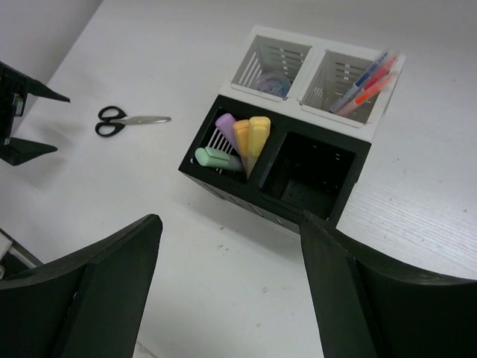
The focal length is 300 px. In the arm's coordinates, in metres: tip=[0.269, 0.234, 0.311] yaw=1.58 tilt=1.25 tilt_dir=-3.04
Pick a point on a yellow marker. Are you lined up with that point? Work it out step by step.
Yellow marker: at (258, 130)
Going straight down, the gripper lands at: (291, 266)
Offset right in the image ≈ -0.010 m
Offset up in the image ≈ 0.129 m
Image right, in the arm's axes = (cos(yaw), sin(yaw)) = (cos(1.58), sin(1.58)) = (-0.009, 1.000)
Image up, in the arm's axes = (-sin(yaw), cos(yaw)) = (-1.000, -0.009)
Move = offset right × image right + offset up × image up = -0.010 × (-0.009, 1.000) + 0.129 × (-1.000, -0.009) = (-0.129, -0.011) m
Goal = tip + move = (0.269, 0.234) + (-0.129, -0.011) = (0.140, 0.223) m
Length of the move = √((-0.129)² + (-0.011)²) = 0.129 m
Lined up (within 0.02 m)? 0.129 ≥ 0.02, so no
